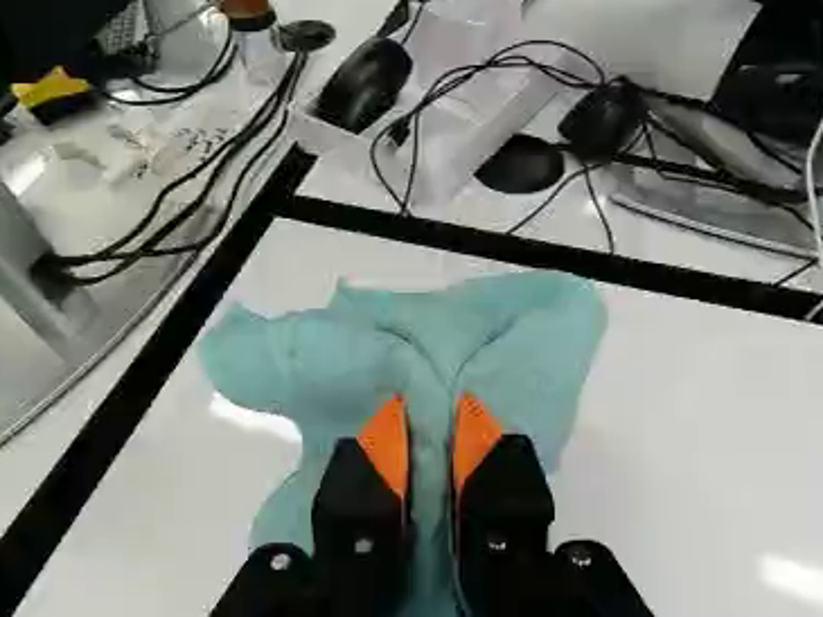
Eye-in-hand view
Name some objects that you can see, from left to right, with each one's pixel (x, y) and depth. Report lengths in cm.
- black computer mouse: [373, 77], 46.9 cm
- black computer mouse: [526, 163], 49.4 cm
- black computer mouse: [607, 118], 49.6 cm

